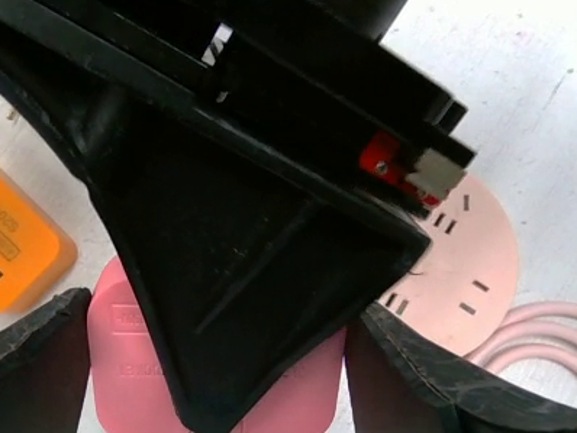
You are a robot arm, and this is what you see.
| the spot at pixel <64, 100> depth value | 9.5 cm |
| the spot at pixel <503, 47> vs the spot at pixel <229, 378> closest | The spot at pixel <229, 378> |
| camera-to-spot at pixel <165, 246> distance | 11.5 cm |
| the spot at pixel <174, 206> to the spot at pixel <503, 47> straight line | 27.6 cm |
| Euclidean distance the spot at pixel <64, 100> to the spot at pixel <165, 246> | 3.5 cm |
| spatial distance the spot at pixel <229, 378> to the spot at pixel <245, 259> | 3.4 cm |
